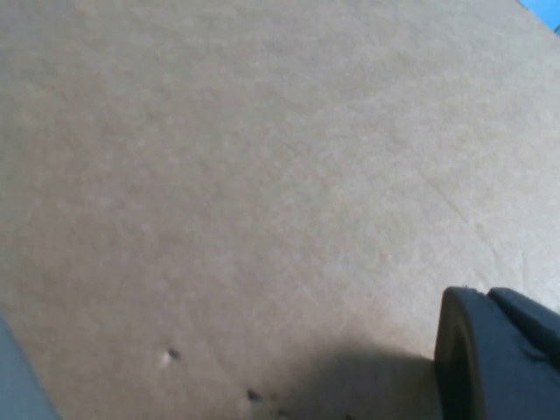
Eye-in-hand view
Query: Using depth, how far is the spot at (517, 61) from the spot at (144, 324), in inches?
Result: The direct distance between the spot at (517, 61) and the spot at (144, 324) works out to 7.8 inches.
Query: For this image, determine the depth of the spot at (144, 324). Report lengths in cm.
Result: The camera sees the spot at (144, 324) at a depth of 10.0 centimeters.
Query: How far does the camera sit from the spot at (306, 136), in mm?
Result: In this image, the depth of the spot at (306, 136) is roughly 147 millimeters.
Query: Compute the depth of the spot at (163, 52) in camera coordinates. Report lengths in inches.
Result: The spot at (163, 52) has a depth from the camera of 5.7 inches.
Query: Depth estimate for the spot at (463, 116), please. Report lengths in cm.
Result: From the lens, the spot at (463, 116) is about 18.5 centimeters away.
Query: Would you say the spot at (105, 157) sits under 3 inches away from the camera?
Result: no
